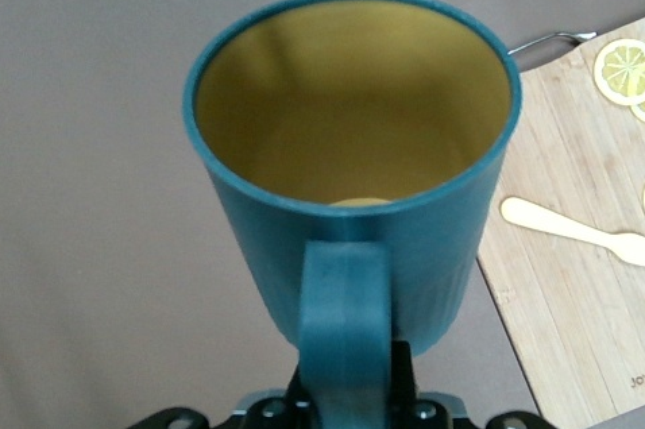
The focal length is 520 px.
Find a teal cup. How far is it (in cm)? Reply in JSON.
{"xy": [352, 113], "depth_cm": 17.0}
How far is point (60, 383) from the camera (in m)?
0.49
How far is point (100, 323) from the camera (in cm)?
49.1
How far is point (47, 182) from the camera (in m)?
0.49
